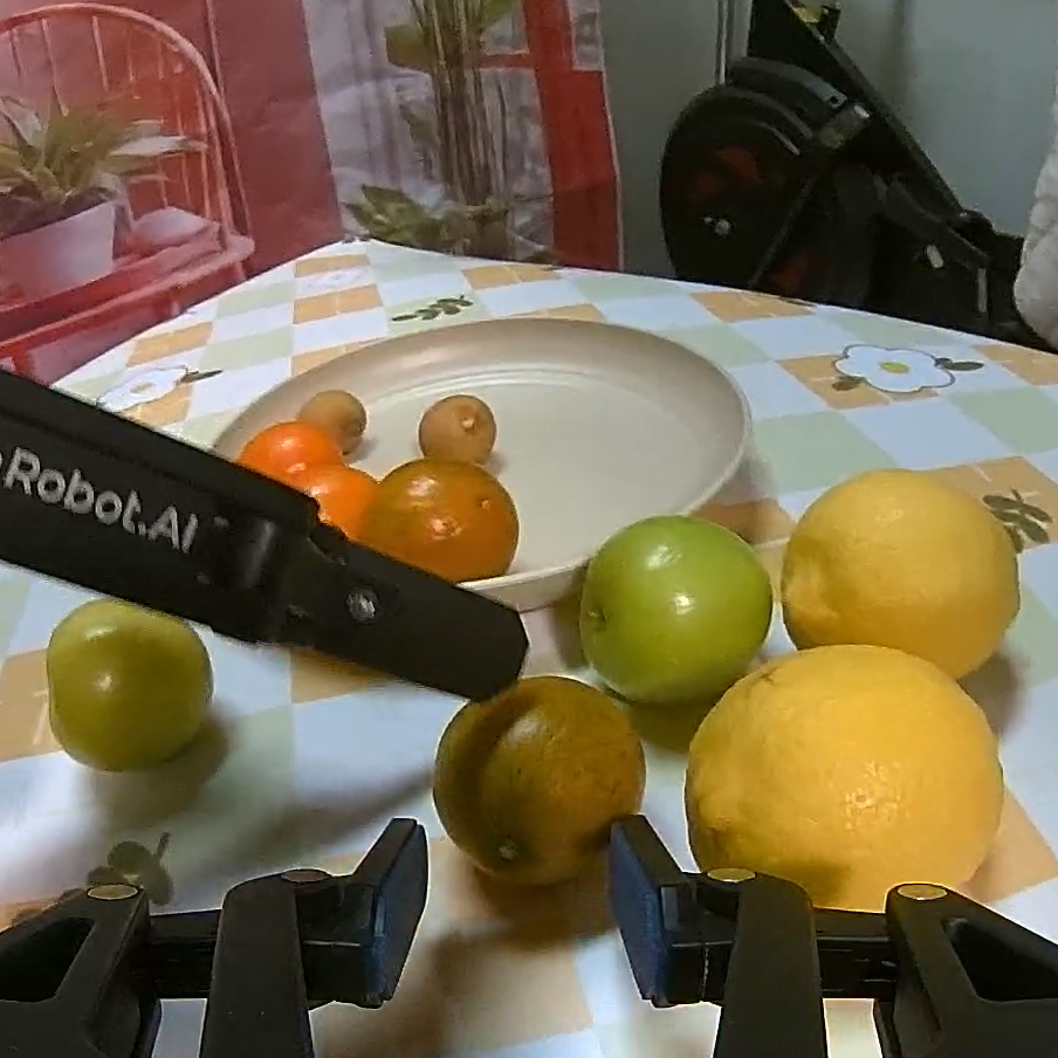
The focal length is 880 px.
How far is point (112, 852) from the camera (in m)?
0.205
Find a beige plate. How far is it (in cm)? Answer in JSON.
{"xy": [616, 428], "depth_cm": 32.4}
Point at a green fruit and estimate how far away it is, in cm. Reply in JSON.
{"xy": [129, 672], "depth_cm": 20.2}
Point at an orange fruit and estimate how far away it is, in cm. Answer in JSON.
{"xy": [440, 519], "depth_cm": 23.2}
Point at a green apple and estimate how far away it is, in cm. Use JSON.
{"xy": [674, 592], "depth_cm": 19.9}
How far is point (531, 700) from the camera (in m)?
0.154
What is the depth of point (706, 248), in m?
1.310
